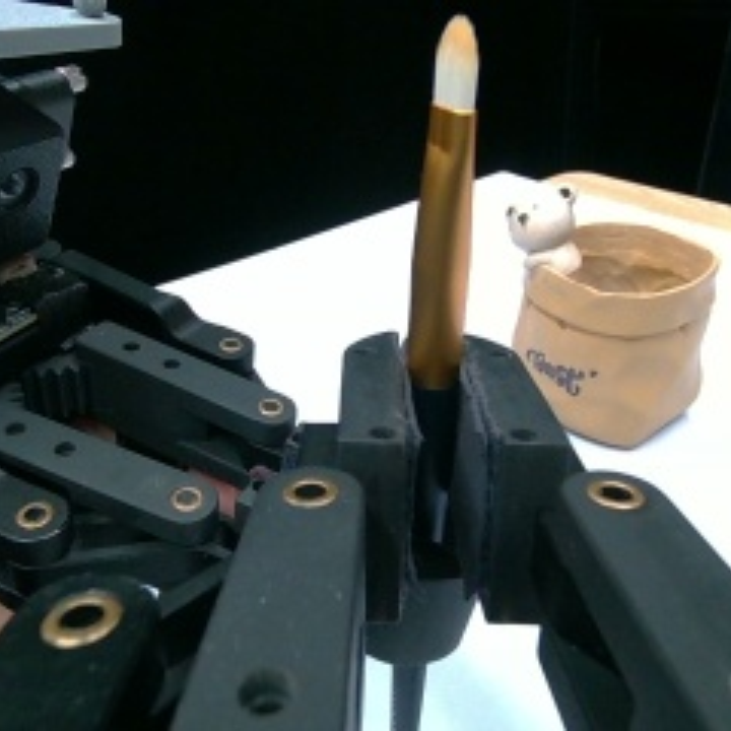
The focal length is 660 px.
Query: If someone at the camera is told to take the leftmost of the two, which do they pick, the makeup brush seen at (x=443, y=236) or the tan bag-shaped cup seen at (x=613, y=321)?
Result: the makeup brush
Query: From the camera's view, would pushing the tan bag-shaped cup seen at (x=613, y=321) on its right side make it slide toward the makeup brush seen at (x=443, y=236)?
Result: yes
